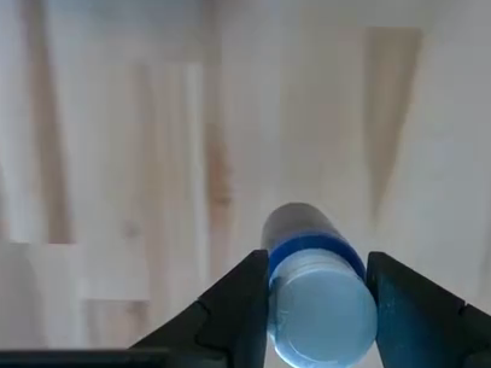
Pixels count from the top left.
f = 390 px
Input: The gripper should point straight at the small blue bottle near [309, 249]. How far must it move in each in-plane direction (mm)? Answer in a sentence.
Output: To aim the arm at the small blue bottle near [309, 249], jog it 3 mm left and 8 mm up.
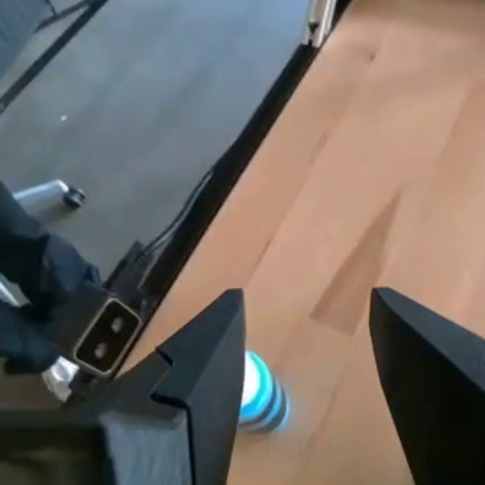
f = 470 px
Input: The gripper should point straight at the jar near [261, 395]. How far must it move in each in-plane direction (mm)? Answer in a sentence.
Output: To aim the arm at the jar near [261, 395], jog it 16 mm left and 98 mm down.
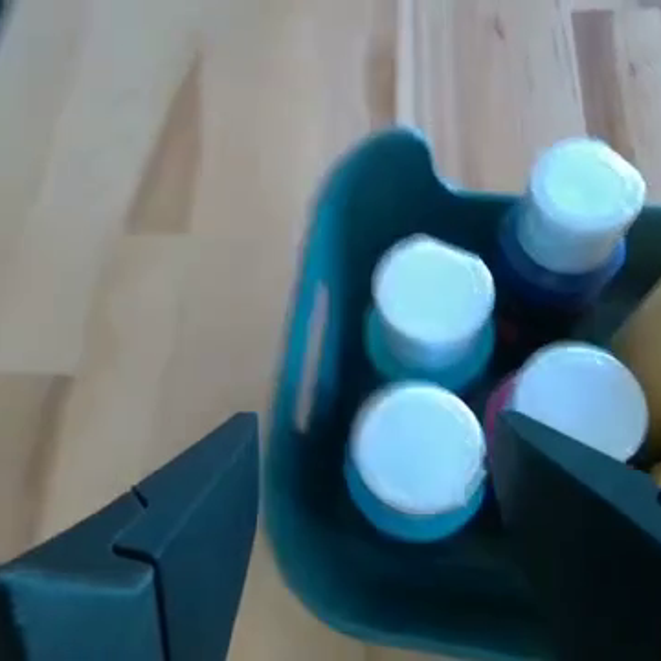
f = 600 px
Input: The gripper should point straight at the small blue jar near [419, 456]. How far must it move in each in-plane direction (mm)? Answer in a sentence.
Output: To aim the arm at the small blue jar near [419, 456], jog it 8 mm right and 12 mm down.
